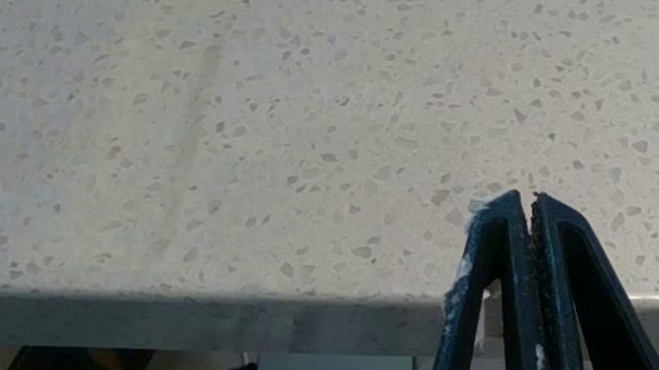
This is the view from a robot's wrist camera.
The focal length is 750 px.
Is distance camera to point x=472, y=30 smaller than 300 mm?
Yes.
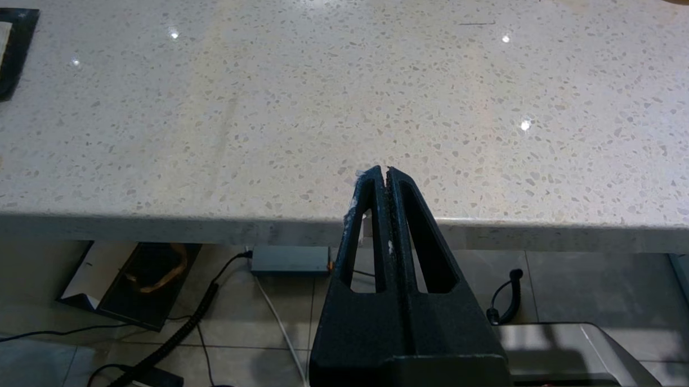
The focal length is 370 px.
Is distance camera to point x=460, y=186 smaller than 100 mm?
No.
